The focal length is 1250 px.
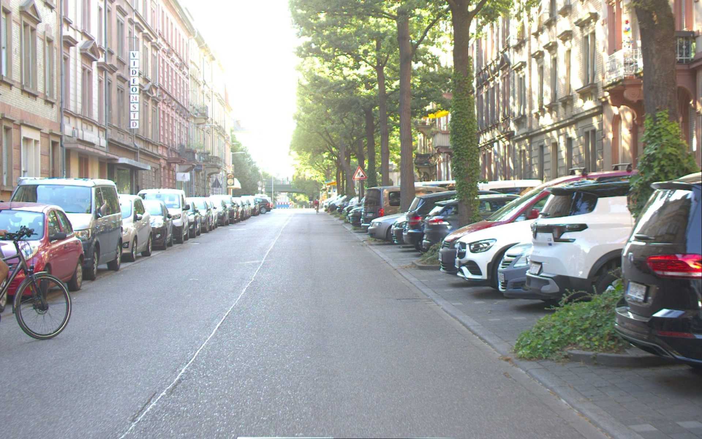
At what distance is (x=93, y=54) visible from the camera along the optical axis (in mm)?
53062

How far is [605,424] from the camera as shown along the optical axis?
833 cm

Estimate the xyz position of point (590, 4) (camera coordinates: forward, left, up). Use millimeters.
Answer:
(46830, -9040, 7804)

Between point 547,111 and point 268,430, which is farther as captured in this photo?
point 547,111

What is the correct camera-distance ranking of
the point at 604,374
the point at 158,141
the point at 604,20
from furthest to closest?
1. the point at 158,141
2. the point at 604,20
3. the point at 604,374

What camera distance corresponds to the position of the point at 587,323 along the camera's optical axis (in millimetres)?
11602

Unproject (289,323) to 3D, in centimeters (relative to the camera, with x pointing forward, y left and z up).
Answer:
(1530, 72, -132)

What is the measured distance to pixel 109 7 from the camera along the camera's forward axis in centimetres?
5782

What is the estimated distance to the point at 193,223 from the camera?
41.6 m

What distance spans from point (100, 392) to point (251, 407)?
1448 mm

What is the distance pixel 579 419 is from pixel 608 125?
36.3m

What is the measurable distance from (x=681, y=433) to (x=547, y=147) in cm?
4927

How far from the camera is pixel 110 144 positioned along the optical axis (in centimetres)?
5785

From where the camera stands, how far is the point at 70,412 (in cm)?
904

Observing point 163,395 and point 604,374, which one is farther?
point 604,374

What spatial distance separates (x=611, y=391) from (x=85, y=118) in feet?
146

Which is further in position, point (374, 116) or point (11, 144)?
point (374, 116)

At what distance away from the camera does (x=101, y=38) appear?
55.0 metres

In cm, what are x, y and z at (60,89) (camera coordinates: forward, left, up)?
(4728, 1088, 469)

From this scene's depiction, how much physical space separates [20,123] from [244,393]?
32220mm

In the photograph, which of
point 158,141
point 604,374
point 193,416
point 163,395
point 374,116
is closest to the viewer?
point 193,416

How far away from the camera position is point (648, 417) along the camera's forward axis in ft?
28.3

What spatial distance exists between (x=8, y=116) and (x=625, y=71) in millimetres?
18929
